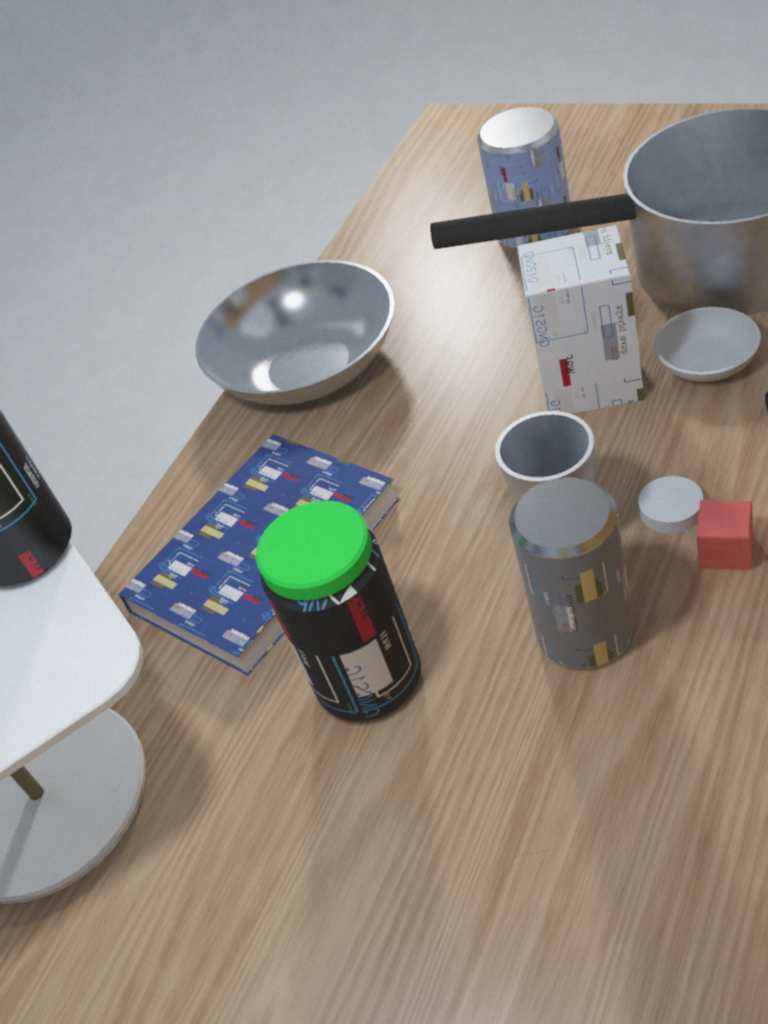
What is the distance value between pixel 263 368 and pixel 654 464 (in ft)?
1.246

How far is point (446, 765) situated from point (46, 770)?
28.4 centimetres

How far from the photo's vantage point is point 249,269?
102.43 inches

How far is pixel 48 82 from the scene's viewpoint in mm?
3553

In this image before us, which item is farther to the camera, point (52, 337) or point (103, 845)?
point (52, 337)

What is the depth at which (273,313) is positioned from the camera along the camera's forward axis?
1.118 m

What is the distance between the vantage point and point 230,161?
295.4 cm

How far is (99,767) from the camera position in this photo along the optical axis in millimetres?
823

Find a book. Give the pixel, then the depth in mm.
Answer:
(223,539), 924 mm

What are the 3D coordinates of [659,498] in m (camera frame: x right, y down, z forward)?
(0.199, -0.010, 0.861)

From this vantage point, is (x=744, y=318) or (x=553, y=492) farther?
(x=744, y=318)

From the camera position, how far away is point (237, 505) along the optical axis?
0.947 meters

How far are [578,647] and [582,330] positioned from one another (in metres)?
0.260

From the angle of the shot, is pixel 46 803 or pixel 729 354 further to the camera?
pixel 729 354

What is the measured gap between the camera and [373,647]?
0.752 meters

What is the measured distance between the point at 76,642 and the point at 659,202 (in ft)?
2.220

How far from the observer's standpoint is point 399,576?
2.910ft

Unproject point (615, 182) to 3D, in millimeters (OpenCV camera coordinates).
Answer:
(227, -323, 1168)
